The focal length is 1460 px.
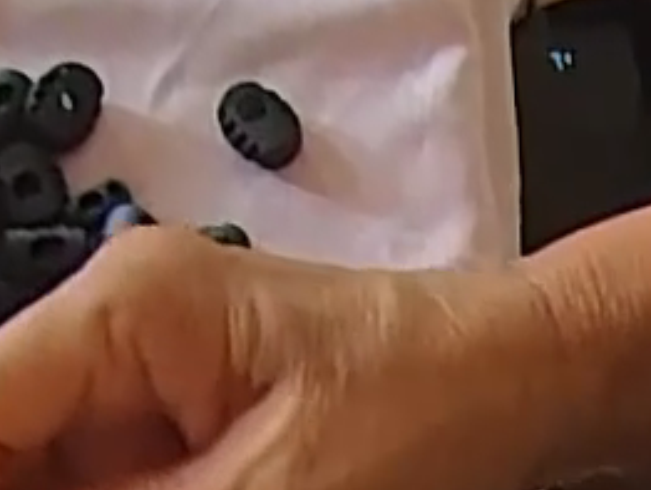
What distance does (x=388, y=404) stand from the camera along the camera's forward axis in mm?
261

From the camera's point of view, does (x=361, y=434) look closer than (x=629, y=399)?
Yes

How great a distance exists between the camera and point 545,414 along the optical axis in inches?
10.99

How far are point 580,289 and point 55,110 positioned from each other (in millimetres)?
142

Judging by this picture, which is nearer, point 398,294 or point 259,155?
point 398,294

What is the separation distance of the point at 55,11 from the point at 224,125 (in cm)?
5.9

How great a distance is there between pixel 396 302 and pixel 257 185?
9.2cm

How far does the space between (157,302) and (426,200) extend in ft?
0.35

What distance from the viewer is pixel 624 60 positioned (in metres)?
0.62

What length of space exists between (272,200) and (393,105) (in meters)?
0.04

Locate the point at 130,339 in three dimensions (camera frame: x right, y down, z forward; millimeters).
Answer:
(-34, 17, 263)

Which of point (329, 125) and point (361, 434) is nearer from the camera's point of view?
point (361, 434)

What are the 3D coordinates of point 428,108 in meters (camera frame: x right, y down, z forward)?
(0.026, -0.034, 0.365)

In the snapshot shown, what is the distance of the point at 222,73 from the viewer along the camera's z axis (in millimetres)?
374

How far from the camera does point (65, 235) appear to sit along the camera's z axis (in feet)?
1.14

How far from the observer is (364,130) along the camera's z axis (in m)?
0.37

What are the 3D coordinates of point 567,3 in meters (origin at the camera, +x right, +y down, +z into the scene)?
(0.111, -0.111, 0.660)

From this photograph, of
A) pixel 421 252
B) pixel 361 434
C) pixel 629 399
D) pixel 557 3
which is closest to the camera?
pixel 361 434

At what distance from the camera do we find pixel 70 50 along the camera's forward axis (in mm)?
382

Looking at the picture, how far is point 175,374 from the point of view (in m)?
0.27

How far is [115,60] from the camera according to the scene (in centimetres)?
37.9

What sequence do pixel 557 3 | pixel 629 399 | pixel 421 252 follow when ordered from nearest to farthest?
pixel 629 399 < pixel 421 252 < pixel 557 3

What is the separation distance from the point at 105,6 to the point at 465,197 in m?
0.11
